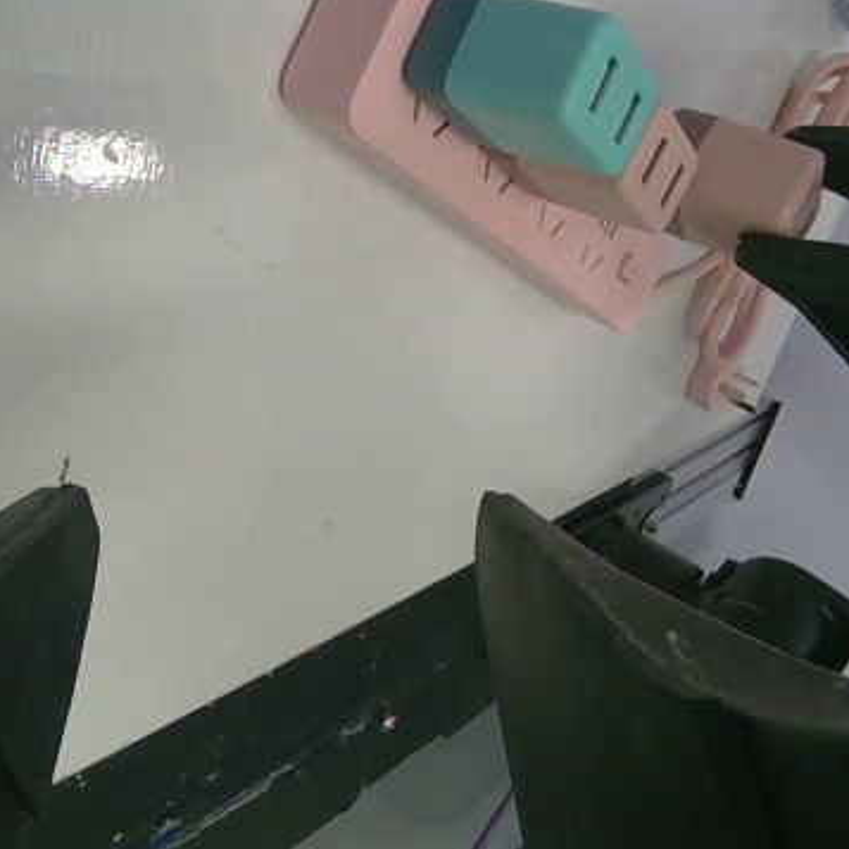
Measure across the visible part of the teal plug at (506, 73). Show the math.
True size ≈ 6.0 cm
Edge pixels: (411, 53), (657, 106)
Apparent size = √((657 - 411)² + (106 - 53)²) = 252 px
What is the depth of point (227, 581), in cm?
31.4
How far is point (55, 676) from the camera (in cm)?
12.8
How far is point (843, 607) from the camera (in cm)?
47.6
